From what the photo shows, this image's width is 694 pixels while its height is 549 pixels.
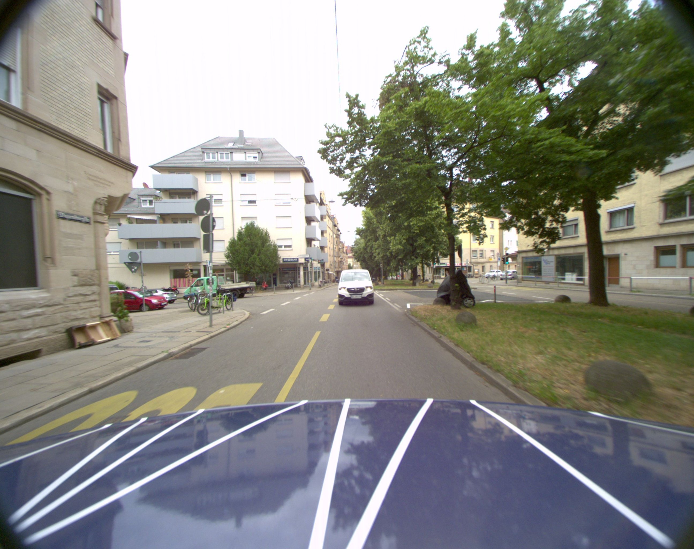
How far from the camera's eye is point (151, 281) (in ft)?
98.1

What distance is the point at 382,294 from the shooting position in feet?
60.2

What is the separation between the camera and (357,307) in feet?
39.0

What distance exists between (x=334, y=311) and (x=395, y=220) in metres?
16.9

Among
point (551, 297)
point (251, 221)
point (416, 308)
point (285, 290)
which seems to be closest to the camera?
point (416, 308)

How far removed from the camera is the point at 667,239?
47.3 feet

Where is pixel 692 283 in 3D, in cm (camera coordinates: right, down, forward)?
(1890, 33, 1337)

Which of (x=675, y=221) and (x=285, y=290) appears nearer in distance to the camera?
(x=675, y=221)

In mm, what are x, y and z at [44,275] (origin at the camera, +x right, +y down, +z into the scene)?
(-6426, -25, 5145)

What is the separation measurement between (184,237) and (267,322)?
86.0 feet

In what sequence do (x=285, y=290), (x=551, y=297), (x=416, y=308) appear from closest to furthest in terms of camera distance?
(x=416, y=308), (x=551, y=297), (x=285, y=290)

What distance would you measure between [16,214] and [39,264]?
1045mm

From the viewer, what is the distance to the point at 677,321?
257 inches

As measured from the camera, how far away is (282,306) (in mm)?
14015

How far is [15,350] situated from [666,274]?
27.1 meters

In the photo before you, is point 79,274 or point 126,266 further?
point 126,266

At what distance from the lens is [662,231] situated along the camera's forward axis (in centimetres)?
1465

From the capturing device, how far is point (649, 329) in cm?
543

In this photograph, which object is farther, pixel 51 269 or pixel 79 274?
pixel 79 274

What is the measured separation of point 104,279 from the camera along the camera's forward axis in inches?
253

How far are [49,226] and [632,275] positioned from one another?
1090 inches

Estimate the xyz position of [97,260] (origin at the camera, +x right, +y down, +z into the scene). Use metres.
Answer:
(-6.48, -0.42, 6.28)

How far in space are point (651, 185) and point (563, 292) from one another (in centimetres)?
800
